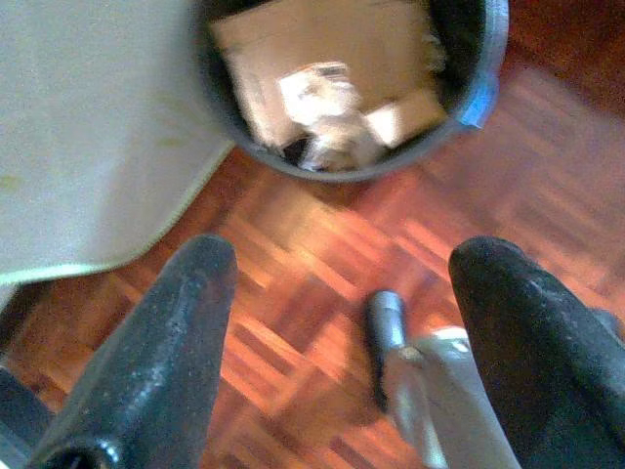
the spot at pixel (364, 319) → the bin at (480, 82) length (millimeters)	390
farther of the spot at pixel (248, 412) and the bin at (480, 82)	spot at pixel (248, 412)
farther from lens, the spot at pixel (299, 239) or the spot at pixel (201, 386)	spot at pixel (299, 239)
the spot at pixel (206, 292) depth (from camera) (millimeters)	73
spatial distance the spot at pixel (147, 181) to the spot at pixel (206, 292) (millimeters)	537
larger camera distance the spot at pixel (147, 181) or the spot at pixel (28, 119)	spot at pixel (147, 181)
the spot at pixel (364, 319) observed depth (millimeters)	636
